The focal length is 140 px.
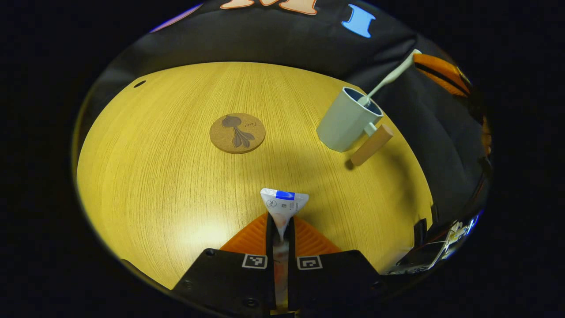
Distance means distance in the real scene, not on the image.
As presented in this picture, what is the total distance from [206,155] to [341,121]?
19.6cm

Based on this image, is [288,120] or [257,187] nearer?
[257,187]

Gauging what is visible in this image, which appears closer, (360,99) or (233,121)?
(360,99)

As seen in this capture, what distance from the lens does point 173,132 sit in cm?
16.9

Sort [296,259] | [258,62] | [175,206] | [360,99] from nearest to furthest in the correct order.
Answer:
1. [296,259]
2. [175,206]
3. [360,99]
4. [258,62]

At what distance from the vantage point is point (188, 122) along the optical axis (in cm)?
18.7

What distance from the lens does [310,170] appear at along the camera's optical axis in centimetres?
19.8

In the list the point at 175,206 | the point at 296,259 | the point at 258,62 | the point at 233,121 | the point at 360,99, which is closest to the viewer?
the point at 296,259

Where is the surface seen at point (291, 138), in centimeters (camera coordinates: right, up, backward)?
(1.2, 4.2, -22.5)

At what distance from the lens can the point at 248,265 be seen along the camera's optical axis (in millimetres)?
56

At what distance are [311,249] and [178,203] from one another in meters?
0.15

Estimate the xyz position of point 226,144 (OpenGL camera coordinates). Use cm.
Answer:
(-7.9, 2.6, -18.2)

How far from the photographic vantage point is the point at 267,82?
32.7 cm

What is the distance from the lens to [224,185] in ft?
0.50

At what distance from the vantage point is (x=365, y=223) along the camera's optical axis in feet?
0.55

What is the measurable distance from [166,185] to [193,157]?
2.29 inches

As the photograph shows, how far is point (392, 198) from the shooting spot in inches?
8.29

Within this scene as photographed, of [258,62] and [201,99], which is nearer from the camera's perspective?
[201,99]

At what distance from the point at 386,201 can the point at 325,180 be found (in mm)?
144

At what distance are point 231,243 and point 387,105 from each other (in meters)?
0.82

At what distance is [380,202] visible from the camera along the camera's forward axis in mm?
197

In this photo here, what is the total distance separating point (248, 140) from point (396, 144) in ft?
1.41

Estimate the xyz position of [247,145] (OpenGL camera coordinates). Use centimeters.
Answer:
(-4.9, 2.5, -19.0)
